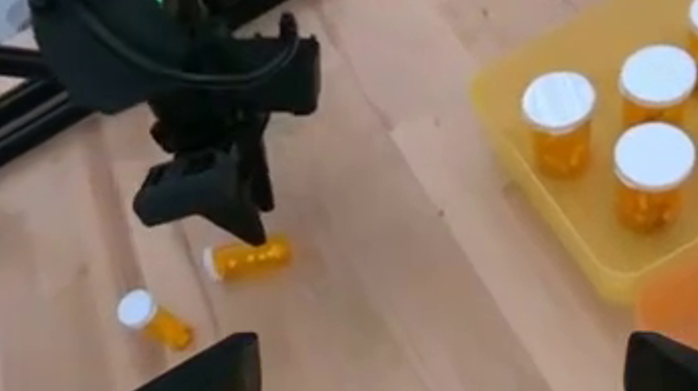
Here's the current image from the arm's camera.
Would the cap seen at [654, 154] make it through a 21 mm-wide passage? Return a boolean.
false

i need the depth for the bottle seen at [235, 261]
I need it in millimeters.
495

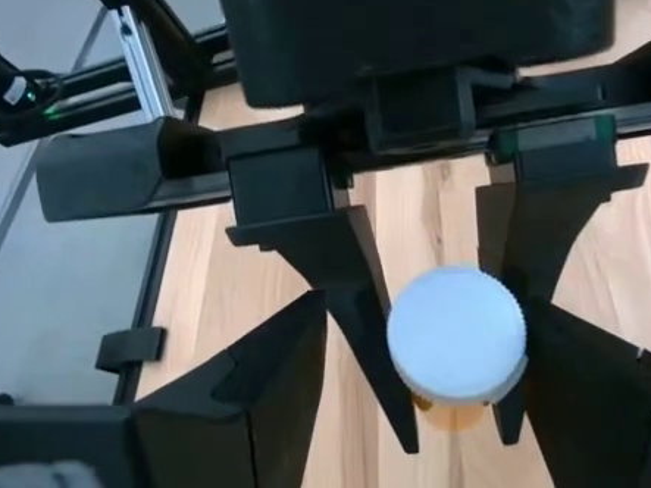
Would the white cap seen at [456, 332] make it through a 10 mm-wide passage? Return a boolean.
false

i need the depth for the white cap seen at [456, 332]
I need it in millimeters.
87

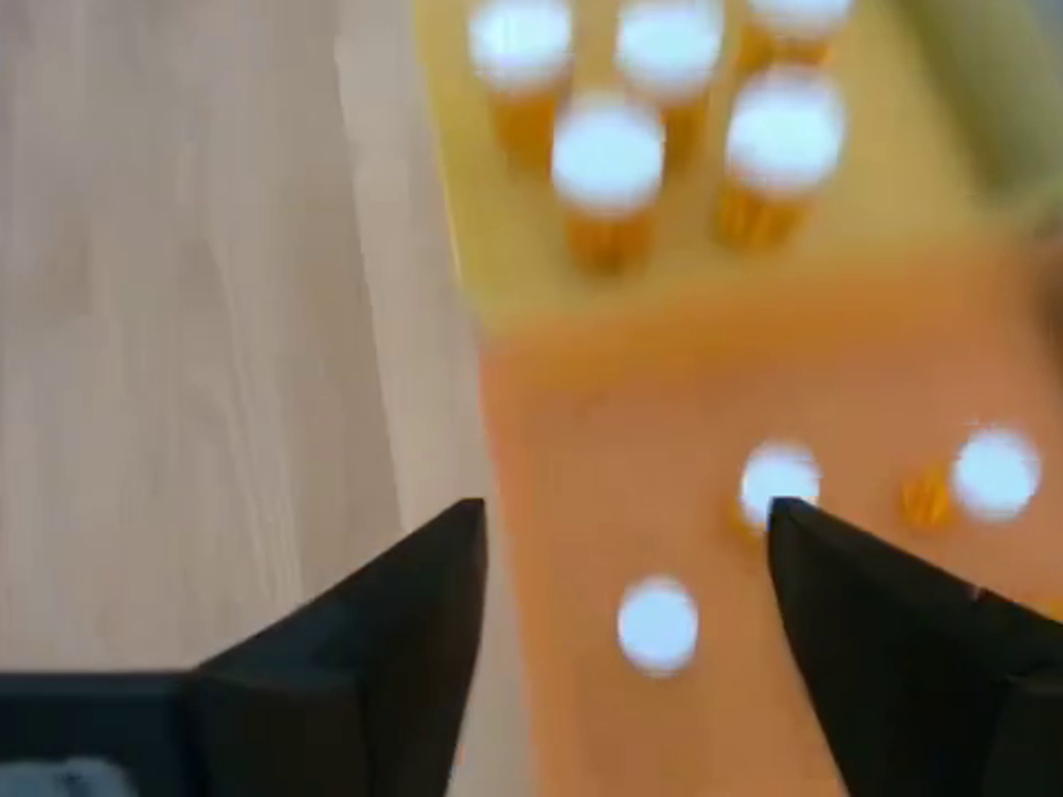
i need the depth for the orange tray seen at [860, 366]
I need it in millimeters.
309

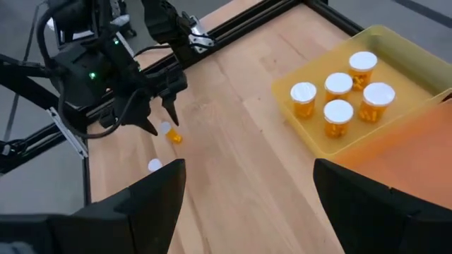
i need the depth for the translucent orange bottle seen at [304, 92]
I need it in millimeters.
416

